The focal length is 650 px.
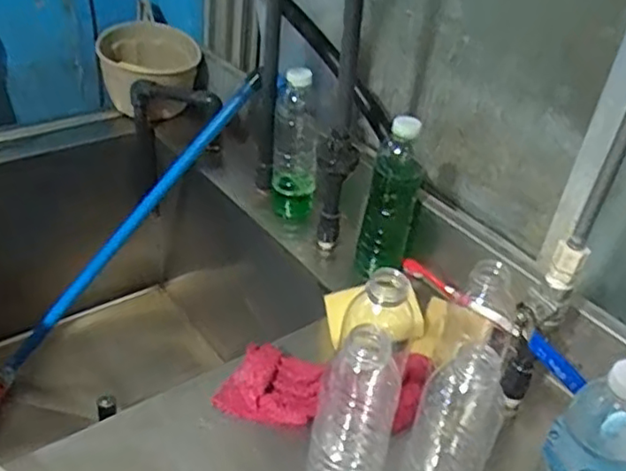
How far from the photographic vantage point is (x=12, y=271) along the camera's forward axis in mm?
1093

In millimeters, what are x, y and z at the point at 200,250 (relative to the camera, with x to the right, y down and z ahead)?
(-217, 28, 1242)

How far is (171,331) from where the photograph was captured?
1.21m

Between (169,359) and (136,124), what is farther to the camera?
(169,359)

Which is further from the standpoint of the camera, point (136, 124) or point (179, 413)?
point (136, 124)

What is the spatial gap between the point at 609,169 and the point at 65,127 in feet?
2.79

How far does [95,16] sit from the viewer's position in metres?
1.14

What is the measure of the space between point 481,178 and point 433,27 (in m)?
0.21

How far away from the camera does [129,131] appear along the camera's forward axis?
1136mm

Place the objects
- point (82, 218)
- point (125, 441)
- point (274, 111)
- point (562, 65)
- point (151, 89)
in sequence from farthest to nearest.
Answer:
point (82, 218) > point (151, 89) > point (274, 111) > point (562, 65) > point (125, 441)

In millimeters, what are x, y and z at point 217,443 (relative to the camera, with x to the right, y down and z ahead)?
(-91, 197, 610)

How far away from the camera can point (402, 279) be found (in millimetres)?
513

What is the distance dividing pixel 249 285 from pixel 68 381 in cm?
36.2

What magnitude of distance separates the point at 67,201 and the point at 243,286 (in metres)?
0.35

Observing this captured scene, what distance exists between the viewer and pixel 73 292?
104.0cm

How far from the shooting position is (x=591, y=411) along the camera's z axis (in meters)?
0.46

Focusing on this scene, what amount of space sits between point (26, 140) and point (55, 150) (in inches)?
1.89

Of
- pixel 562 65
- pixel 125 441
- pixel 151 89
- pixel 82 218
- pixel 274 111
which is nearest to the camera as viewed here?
pixel 125 441

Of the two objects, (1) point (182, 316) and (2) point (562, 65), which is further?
(1) point (182, 316)

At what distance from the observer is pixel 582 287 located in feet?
2.46

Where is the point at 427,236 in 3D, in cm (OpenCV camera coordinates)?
(14.3, 0.2, 80.7)

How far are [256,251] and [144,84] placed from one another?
38.2 centimetres

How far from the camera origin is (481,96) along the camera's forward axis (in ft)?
2.79
